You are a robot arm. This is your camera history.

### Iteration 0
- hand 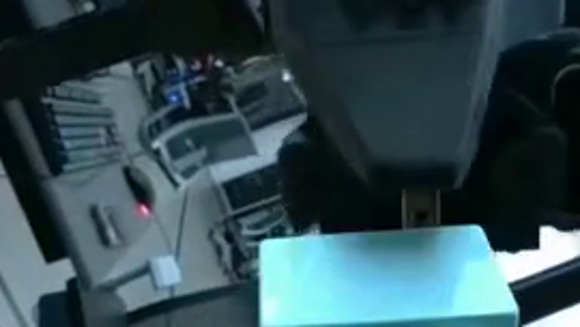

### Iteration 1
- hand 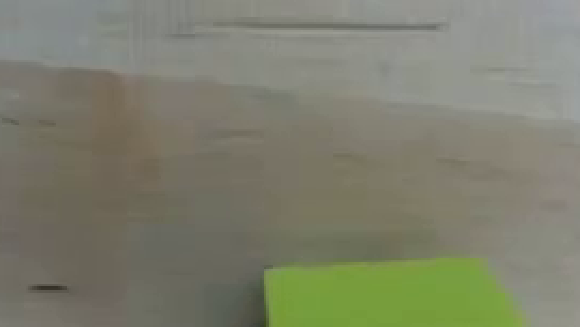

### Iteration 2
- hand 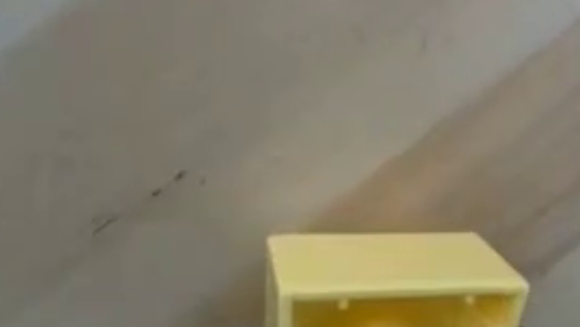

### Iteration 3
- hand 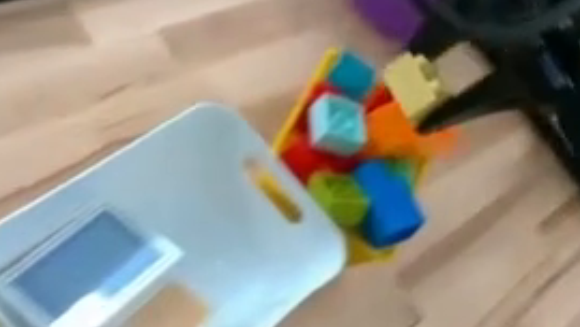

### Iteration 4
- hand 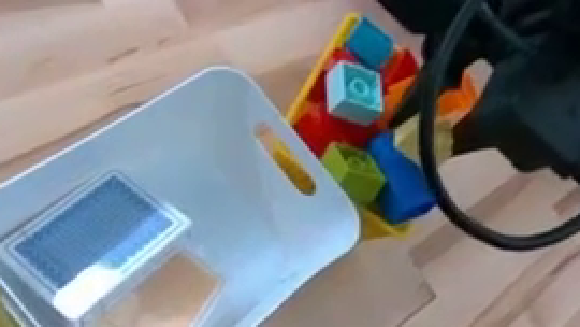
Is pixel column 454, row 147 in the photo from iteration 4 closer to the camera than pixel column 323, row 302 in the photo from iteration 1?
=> no
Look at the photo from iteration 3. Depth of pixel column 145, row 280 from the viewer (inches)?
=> about 16.0 in
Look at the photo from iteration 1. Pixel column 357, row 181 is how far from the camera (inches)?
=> about 3.8 in
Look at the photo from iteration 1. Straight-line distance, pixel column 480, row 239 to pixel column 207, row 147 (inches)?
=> about 1.7 in
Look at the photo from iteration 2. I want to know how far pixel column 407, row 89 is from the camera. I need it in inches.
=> about 3.9 in
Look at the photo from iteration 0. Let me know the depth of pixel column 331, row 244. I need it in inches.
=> about 3.5 in
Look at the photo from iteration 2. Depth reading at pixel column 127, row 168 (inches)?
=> about 3.7 in
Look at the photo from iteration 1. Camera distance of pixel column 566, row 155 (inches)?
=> about 3.9 in
